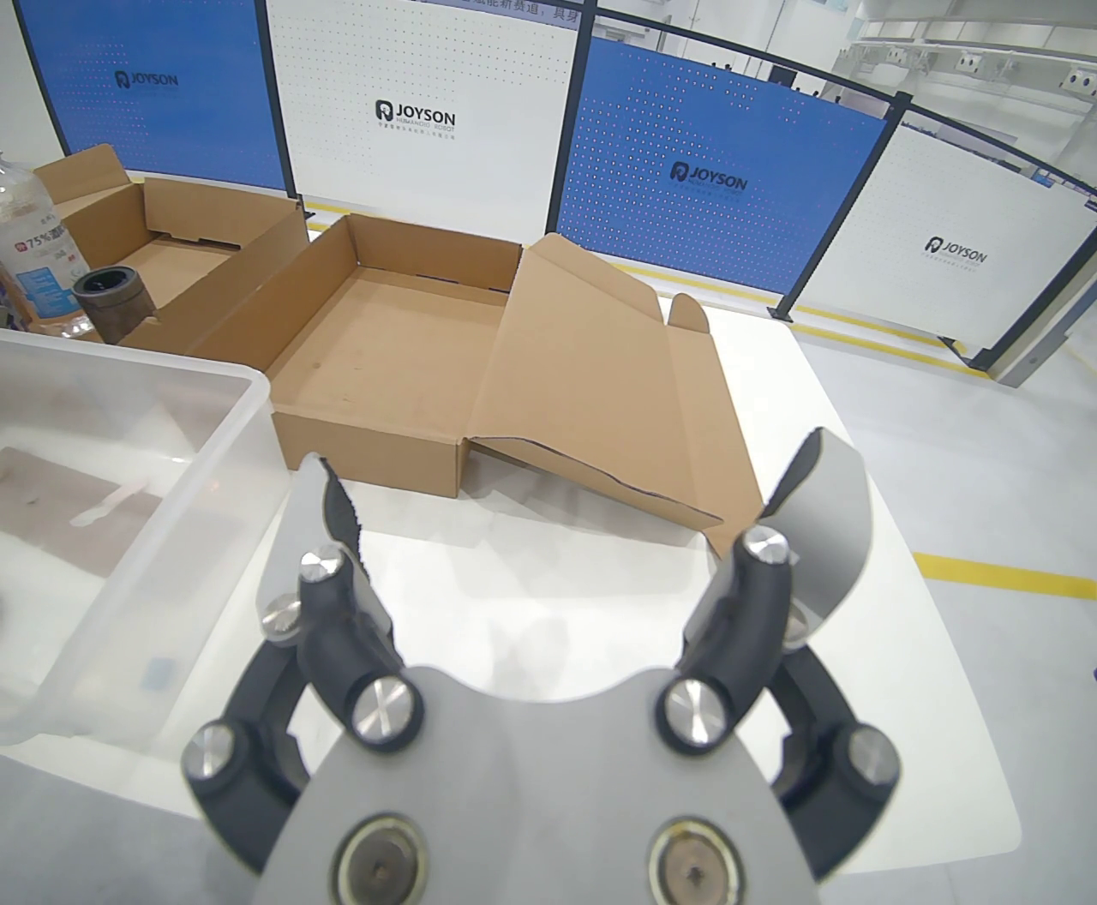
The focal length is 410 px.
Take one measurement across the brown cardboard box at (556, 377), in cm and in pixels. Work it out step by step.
Physical size ≈ 48.1 cm
Opposite edges: (232, 312), (734, 414)
Size in the image = sqrt((734 - 232)^2 + (414 - 312)^2) = 512 px
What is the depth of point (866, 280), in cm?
221.6
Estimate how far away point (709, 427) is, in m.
0.41
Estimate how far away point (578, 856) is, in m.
0.04
